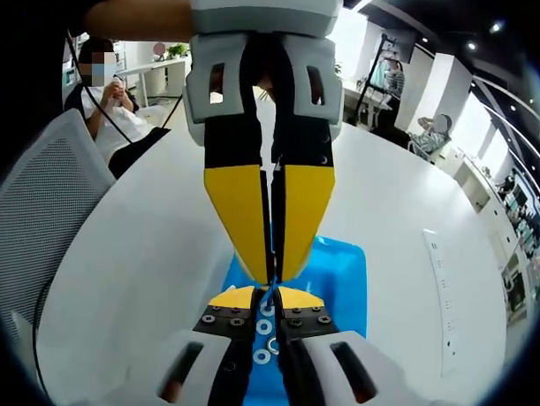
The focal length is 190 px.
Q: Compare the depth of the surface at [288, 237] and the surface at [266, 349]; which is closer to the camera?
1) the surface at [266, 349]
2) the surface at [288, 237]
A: 2)
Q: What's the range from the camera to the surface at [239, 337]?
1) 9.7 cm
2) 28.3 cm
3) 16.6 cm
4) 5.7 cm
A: 4)
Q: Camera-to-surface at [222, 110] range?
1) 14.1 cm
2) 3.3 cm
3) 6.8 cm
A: 3)
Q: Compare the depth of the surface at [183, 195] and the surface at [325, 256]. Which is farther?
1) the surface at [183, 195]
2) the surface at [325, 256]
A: 1)
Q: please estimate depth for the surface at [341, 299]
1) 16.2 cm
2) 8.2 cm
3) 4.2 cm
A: 1)
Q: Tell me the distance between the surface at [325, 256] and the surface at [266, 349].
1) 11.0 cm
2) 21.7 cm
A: 1)
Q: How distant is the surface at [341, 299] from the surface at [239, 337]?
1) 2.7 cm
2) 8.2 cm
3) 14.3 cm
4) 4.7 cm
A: 3)
